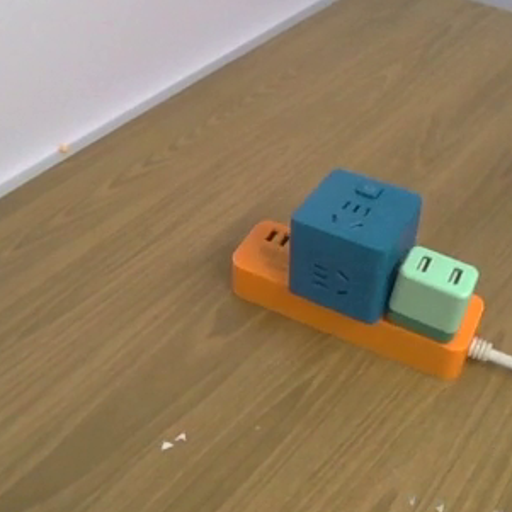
Query: Starting from the middle of the photo, should the arm slide left or right to touch the blue cube adapter?
Result: Right.
Query: Someone behind the camera is looking at the blue cube adapter. Which way should they turn their head to see the pale green plug, left or right?
Result: Right.
Query: Which way, left or right, should the robot turn its wrist to bring the pale green plug to the middle of the picture?
Result: Right.
